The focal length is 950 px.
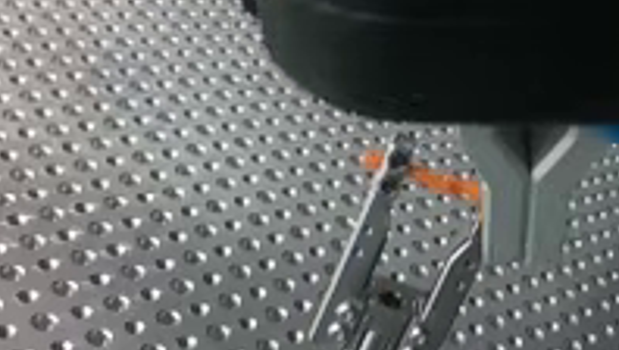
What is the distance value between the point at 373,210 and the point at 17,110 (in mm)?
296

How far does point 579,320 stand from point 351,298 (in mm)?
261

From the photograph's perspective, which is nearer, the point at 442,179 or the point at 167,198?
the point at 442,179

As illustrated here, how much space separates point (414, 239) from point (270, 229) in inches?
2.96

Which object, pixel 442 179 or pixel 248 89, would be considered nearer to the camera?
pixel 442 179

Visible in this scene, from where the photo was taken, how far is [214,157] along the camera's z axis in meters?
0.485

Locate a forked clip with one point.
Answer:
(401,279)

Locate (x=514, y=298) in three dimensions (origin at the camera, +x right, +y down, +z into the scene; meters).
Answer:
(0.100, 0.061, 0.459)

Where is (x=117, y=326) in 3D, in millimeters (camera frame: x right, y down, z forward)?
(-72, 58, 375)

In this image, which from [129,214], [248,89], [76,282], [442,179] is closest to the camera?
[442,179]

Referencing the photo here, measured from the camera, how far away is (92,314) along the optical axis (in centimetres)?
37.7

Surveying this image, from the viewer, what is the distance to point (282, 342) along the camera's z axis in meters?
0.390

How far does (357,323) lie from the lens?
23.7 cm

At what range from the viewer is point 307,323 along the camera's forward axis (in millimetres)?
404

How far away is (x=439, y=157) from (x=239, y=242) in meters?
0.159

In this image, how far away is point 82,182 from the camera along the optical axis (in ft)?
1.447

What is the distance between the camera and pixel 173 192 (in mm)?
456

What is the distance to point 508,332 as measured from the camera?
0.434 meters
